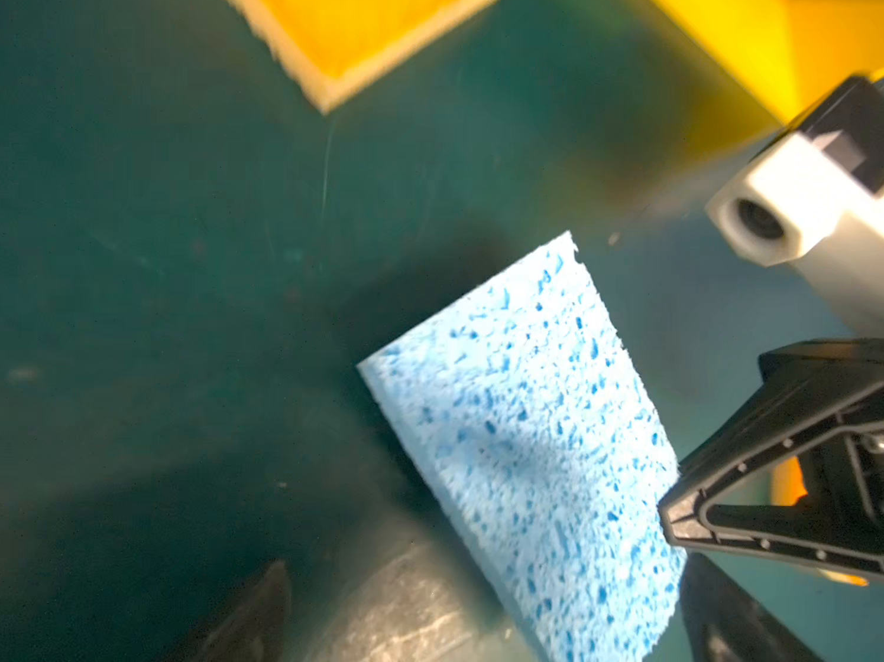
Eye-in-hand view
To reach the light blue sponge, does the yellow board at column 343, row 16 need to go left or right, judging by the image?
right
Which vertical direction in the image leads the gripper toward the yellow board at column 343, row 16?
up
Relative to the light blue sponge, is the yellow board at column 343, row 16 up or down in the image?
up
